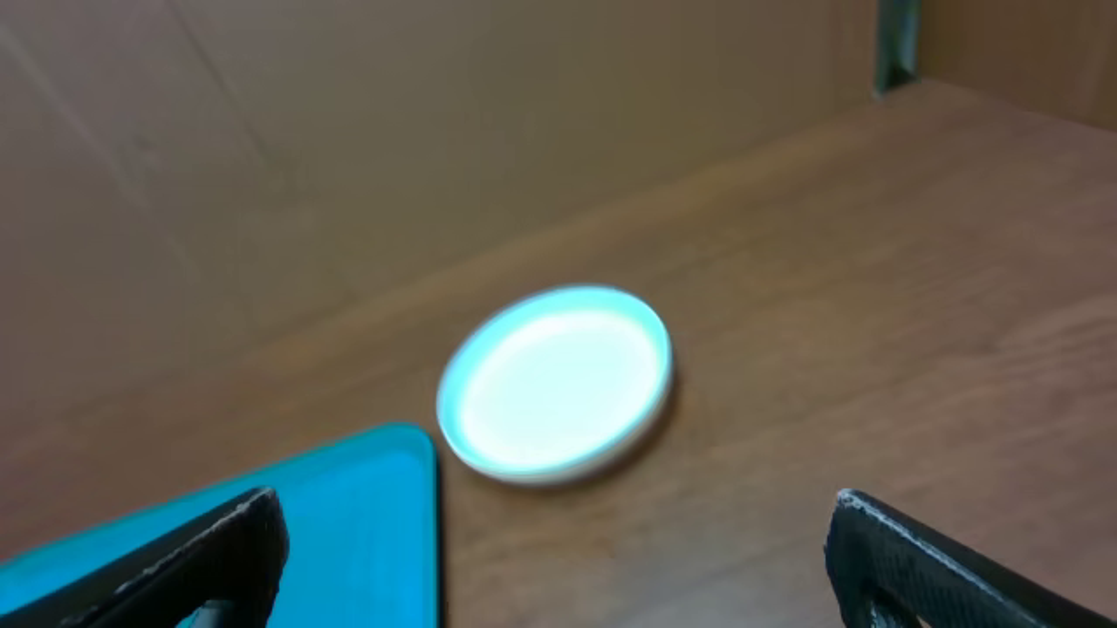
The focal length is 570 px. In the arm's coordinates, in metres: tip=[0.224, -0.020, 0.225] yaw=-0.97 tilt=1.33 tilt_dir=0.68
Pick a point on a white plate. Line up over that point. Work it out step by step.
White plate: at (555, 377)
Going straight down, the gripper lands: below the picture
Gap right in the picture ≈ -0.075 m
Gap up in the picture ≈ 0.273 m
Picture right, in the arm's axes = (cos(yaw), sin(yaw)) = (cos(-0.97), sin(-0.97)) = (0.565, -0.825)
Picture up, in the arm's axes = (-sin(yaw), cos(yaw)) = (0.825, 0.565)
Move = gap right · picture right + gap up · picture up = -0.075 · (0.565, -0.825) + 0.273 · (0.825, 0.565) = (0.183, 0.216) m
New position = tip + move = (0.224, -0.020) + (0.183, 0.216) = (0.407, 0.196) m
Distance to move = √(0.183² + 0.216²) = 0.283 m
Lined up already (within 0.02 m)? 0.283 ≥ 0.02, so no
